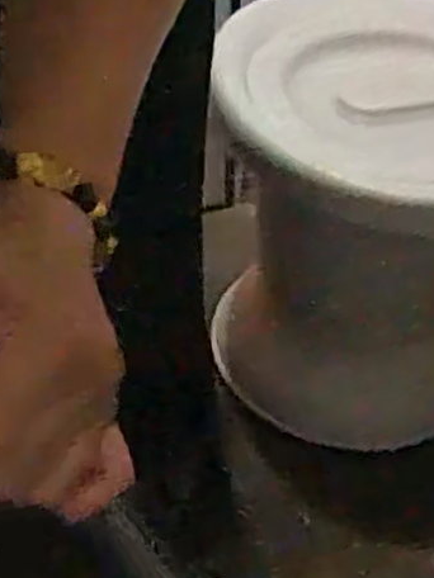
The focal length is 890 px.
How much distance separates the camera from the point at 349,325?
81.6 centimetres

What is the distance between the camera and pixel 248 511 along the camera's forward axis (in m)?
0.79

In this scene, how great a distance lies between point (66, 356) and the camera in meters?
0.29

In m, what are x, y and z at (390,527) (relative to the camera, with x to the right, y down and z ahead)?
(0.154, 0.213, 0.777)

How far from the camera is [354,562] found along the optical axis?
762 mm

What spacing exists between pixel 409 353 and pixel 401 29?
28.2 cm

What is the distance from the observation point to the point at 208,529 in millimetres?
777

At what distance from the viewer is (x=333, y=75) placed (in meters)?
0.70

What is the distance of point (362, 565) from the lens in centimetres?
75.9

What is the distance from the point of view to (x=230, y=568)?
29.69 inches

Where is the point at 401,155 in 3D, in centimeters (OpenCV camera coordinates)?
(13.8, -10.0, 66.7)

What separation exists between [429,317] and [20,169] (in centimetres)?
54.9

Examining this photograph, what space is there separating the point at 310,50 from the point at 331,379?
292 millimetres

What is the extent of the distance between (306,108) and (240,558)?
1.250 feet

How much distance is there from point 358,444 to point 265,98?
325mm

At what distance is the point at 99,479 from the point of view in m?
0.30

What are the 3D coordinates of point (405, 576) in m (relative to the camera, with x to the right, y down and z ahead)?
(0.162, 0.247, 0.748)
